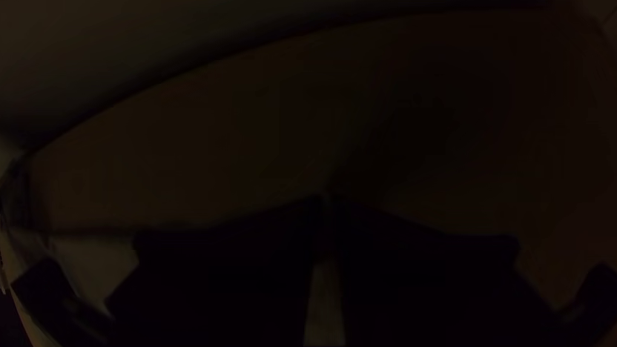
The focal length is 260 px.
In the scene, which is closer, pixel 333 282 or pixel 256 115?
pixel 333 282

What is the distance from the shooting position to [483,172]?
10.6 cm

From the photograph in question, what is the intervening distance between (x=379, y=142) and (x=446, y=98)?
0.043 m

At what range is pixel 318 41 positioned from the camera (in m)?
0.123

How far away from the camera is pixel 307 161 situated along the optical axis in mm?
120

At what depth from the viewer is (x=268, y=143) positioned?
0.123 m

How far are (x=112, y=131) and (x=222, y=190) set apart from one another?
0.347ft

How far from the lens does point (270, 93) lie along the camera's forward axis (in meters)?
0.125

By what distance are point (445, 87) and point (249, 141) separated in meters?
0.104

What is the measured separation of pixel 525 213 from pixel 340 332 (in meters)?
0.113

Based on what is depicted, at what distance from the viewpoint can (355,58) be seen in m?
0.120

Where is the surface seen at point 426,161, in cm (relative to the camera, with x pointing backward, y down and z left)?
(-11.2, -0.5, -5.6)

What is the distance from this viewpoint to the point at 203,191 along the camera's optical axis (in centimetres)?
12.7

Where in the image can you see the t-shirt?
(93, 265)

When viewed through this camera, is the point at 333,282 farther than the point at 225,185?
No

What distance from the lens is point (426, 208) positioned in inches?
4.33

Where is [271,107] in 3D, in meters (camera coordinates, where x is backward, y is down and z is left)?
(-0.124, -0.033, 0.019)
